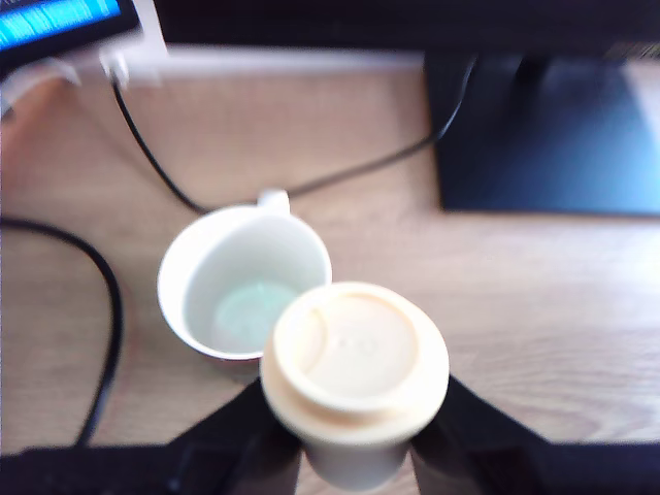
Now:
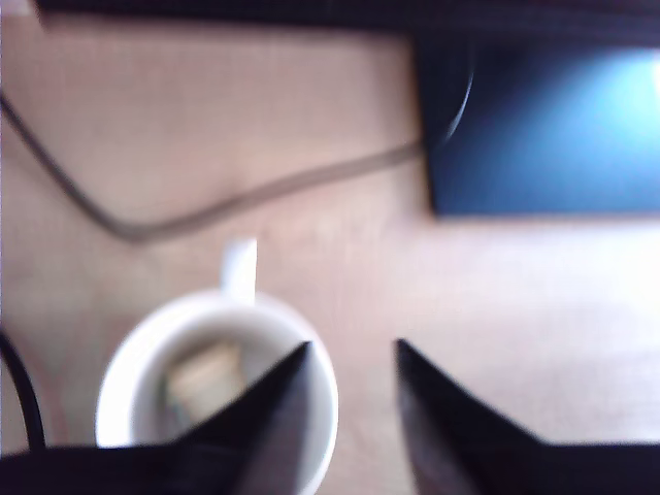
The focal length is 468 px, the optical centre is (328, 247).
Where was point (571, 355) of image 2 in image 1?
[622, 291]
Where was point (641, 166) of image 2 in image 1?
out of view
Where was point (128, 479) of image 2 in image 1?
on the gripper
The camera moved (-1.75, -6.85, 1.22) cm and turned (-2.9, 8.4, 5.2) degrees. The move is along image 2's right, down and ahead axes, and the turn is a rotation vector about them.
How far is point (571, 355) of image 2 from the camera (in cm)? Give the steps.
Same point in image 1: (622, 291)
Lens distortion: small
With the camera's turn undone = (622, 291) rotated by (2.9, -8.4, -5.2) degrees = (535, 243)
Disparity in y = 243 − 355 = -112 px
Pixels from centre = 243 − 247 = -4 px
Depth = (focal length × move down − pixels from centre × move ahead) ÷ disparity = (468 × (-6.85) − (-4) × 1.22) ÷ (-112) = (-3205.8 − (-4.88)) ÷ (-112) = -3200.92 ÷ (-112) = 28.6 cm
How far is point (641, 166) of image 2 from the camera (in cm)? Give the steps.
Same point in image 1: out of view, so can't triangulate
Depth ≈ 33.4 cm
